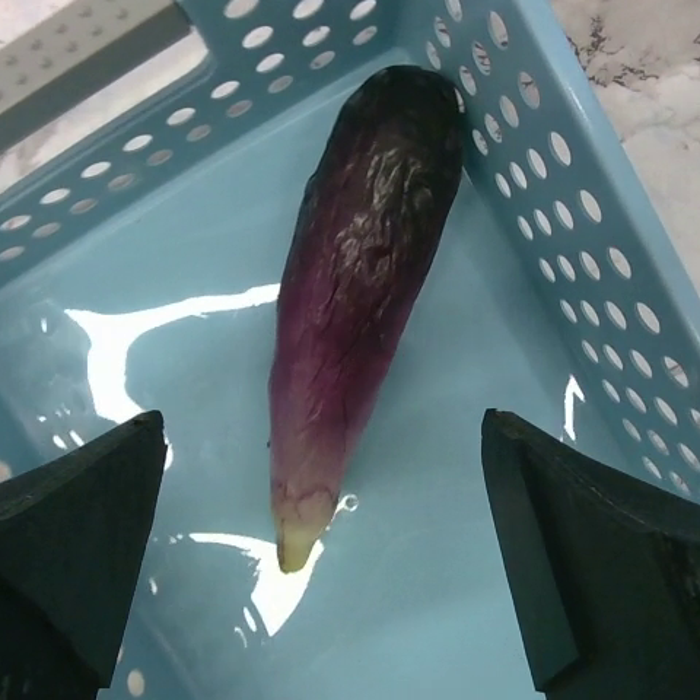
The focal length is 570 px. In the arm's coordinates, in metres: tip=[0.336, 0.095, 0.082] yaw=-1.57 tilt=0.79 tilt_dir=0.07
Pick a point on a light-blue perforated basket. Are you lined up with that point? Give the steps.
Light-blue perforated basket: at (76, 302)
Going straight down, the gripper lands at: (335, 413)
Error right in the image ~ -0.097 m
Error up in the image ~ 0.035 m
Image right, in the arm's axes = (cos(yaw), sin(yaw)) = (cos(-1.57), sin(-1.57)) = (0.001, -1.000)
Image up, in the arm's axes = (-sin(yaw), cos(yaw)) = (1.000, 0.001)
Move = error right * image right + error up * image up = -0.097 * (0.001, -1.000) + 0.035 * (1.000, 0.001) = (0.035, 0.097) m
Target = tip + move = (0.336, 0.095) + (0.035, 0.097) = (0.371, 0.192) m
Length of the move = sqrt(0.035**2 + 0.097**2) = 0.103 m
Lined up (within 0.02 m)? 0.103 >= 0.02, so no
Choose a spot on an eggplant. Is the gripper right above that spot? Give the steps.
Eggplant: at (381, 190)
Going straight down, the gripper lands at: (335, 413)
Error right in the image ~ 0.014 m
Error up in the image ~ 0.065 m
Image right, in the arm's axes = (cos(yaw), sin(yaw)) = (cos(-1.57), sin(-1.57)) = (0.001, -1.000)
Image up, in the arm's axes = (-sin(yaw), cos(yaw)) = (1.000, 0.001)
Move = error right * image right + error up * image up = 0.014 * (0.001, -1.000) + 0.065 * (1.000, 0.001) = (0.065, -0.014) m
Target = tip + move = (0.336, 0.095) + (0.065, -0.014) = (0.401, 0.081) m
Length of the move = sqrt(0.065**2 + (-0.014)**2) = 0.066 m
Lined up (within 0.02 m)? 0.066 >= 0.02, so no
